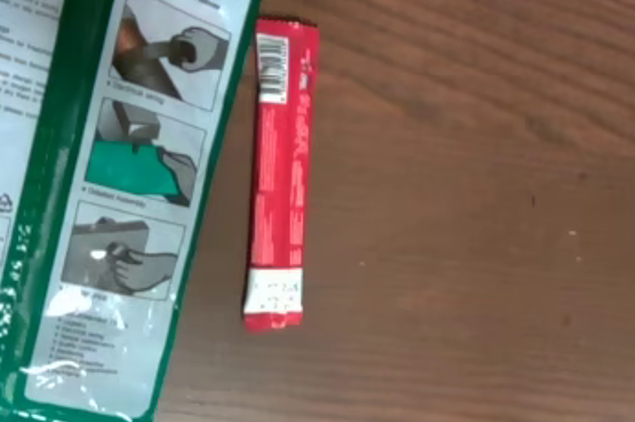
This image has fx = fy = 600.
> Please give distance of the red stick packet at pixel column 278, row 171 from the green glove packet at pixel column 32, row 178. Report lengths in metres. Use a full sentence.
The real-world distance between the red stick packet at pixel column 278, row 171 and the green glove packet at pixel column 32, row 178 is approximately 0.115 metres.
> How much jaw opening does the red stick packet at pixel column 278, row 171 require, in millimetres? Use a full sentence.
For the red stick packet at pixel column 278, row 171, the width is 30 millimetres.
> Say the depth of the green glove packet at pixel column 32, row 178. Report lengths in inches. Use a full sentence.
Measured from the camera, the green glove packet at pixel column 32, row 178 is 10.4 inches away.
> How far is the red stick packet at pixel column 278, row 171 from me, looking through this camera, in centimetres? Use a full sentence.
Relative to the camera, the red stick packet at pixel column 278, row 171 sits at a depth of 30.2 centimetres.
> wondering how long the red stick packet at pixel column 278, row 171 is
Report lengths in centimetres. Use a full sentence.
Along its longest axis, the red stick packet at pixel column 278, row 171 measures 15.8 centimetres.
